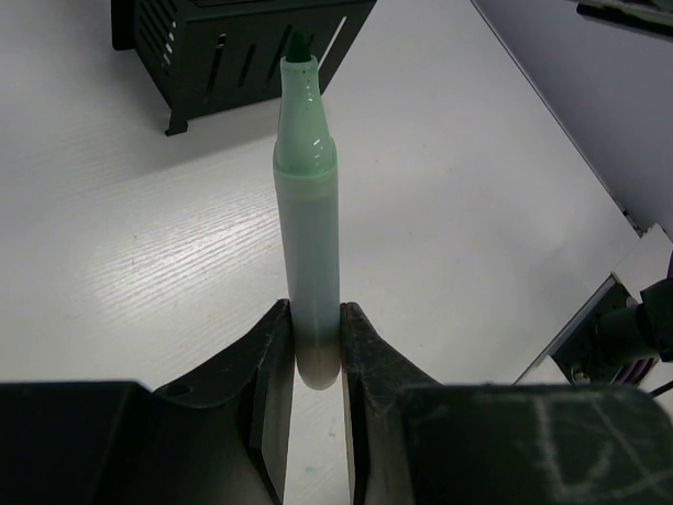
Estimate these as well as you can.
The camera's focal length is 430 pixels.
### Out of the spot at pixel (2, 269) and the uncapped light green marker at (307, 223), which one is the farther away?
The spot at pixel (2, 269).

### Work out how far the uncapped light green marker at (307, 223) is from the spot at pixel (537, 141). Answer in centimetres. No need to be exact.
66cm.

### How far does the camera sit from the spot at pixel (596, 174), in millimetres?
696mm.

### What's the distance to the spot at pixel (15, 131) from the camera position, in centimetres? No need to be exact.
34cm.

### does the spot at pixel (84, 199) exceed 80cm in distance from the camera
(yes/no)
No.

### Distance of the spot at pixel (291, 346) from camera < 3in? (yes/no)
No.

